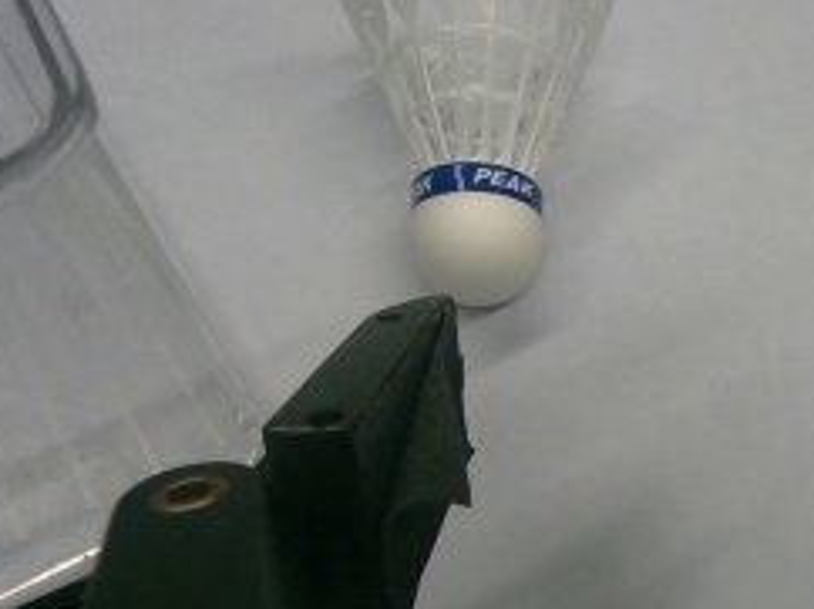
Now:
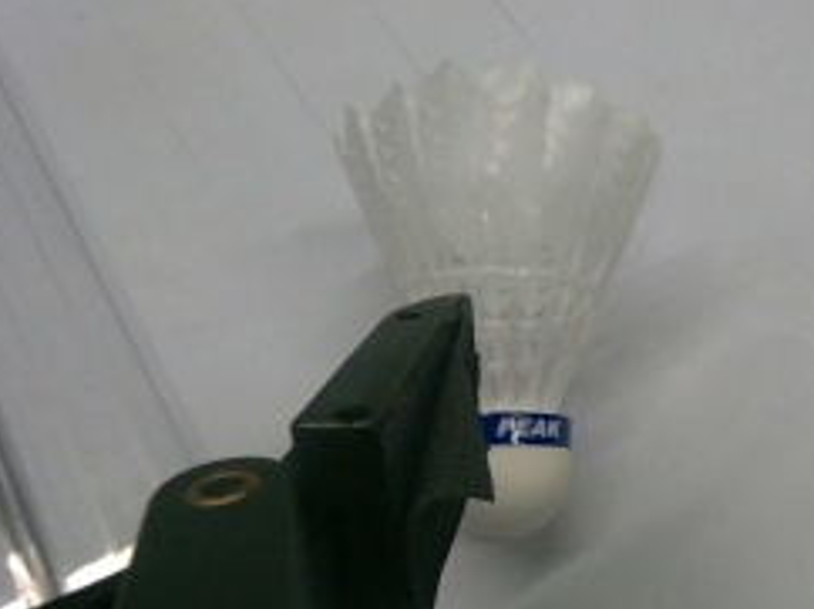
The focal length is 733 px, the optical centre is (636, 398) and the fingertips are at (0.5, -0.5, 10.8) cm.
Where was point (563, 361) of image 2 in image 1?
[535, 140]
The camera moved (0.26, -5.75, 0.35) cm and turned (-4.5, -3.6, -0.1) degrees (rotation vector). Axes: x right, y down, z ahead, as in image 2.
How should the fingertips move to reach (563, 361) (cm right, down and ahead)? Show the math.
In image 1: (535, 140)
Lens distortion: small
Without the rotation = (535, 140) rotated by (4.5, 3.6, 0.1) degrees = (580, 75)
Disparity in y = 75 - 361 = -286 px
Pixels from centre = 75 - 398 = -323 px
Depth = (focal length · move down - pixels from centre · move ahead) / disparity = (733 · (-5.75) - (-323) · 0.35) / (-286) = (-4214.75 - (-113.05)) / (-286) = -4101.7 / (-286) = 14.3 cm
Right of the camera = (x - centre x) · depth / focal length = (563 - 636) · 14.3 / 733 = -1.4 cm
Down from the camera = (y - centre y) · depth / focal length = (361 - 398) · 14.3 / 733 = -0.7 cm
From the fingertips = (right, down, depth) - fingertips = (-1.4, -0.7, 14.3) - (0.5, -0.5, 10.8) = (-1.9, -0.2, 3.5) cm
Between the fingers? no
